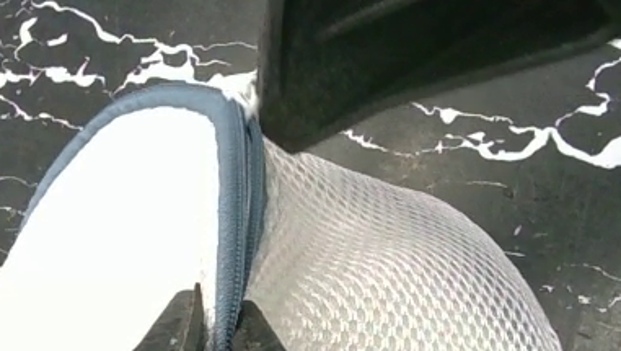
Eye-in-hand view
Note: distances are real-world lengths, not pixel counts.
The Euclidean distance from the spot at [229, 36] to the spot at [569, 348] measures 20.3 centimetres.
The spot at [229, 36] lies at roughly 34.4 centimetres from the camera.
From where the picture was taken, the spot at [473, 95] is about 31.6 centimetres away.
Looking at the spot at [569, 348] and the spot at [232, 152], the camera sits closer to the spot at [232, 152].
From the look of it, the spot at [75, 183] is 18.2 centimetres from the camera.
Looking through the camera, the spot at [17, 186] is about 33.5 centimetres away.
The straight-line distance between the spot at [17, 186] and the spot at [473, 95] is 21.8 centimetres.
